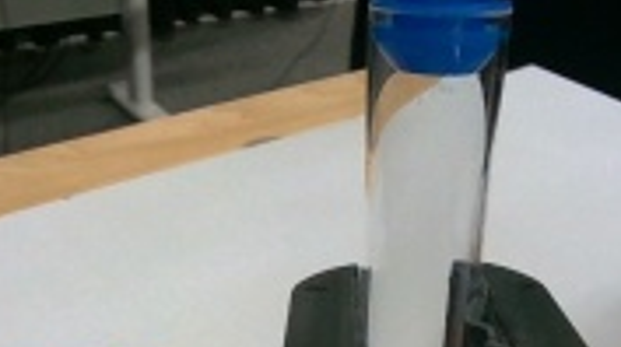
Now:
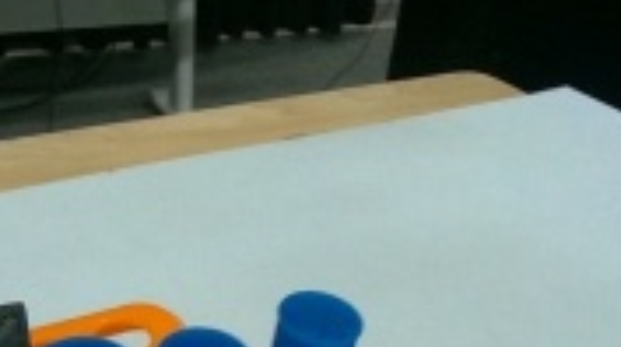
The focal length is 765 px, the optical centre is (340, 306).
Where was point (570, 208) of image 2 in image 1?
[545, 199]
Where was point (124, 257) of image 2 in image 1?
[88, 293]
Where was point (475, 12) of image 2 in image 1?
out of view
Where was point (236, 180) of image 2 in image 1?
[200, 197]
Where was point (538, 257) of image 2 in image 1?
[517, 256]
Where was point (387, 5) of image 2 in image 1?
out of view
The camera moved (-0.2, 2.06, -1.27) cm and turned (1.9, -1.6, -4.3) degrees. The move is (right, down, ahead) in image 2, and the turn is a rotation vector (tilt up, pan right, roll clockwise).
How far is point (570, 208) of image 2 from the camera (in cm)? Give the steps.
Match in image 1: (545, 199)
Lens distortion: small
Without the rotation = (545, 199) rotated by (-1.9, 1.6, 4.3) degrees = (574, 240)
Disparity in y = 240 - 208 = 32 px
Pixels from centre = 240 - 306 = -66 px
Depth = (focal length * move down - pixels from centre * move ahead) / disparity = (765 * 2.06 - (-66) * (-1.27)) / 32 = (1575.9 - 83.82) / 32 = 1492.08 / 32 = 46.6 cm
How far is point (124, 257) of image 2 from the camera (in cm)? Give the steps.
Match in image 1: (88, 293)
Lens distortion: small
Without the rotation = (88, 293) rotated by (-1.9, 1.6, 4.3) degrees = (112, 300)
Disparity in y = 300 - 257 = 43 px
Pixels from centre = 300 - 306 = -6 px
Depth = (focal length * move down - pixels from centre * move ahead) / disparity = (765 * 2.06 - (-6) * (-1.27)) / 43 = (1575.9 - 7.62) / 43 = 1568.28 / 43 = 36.5 cm
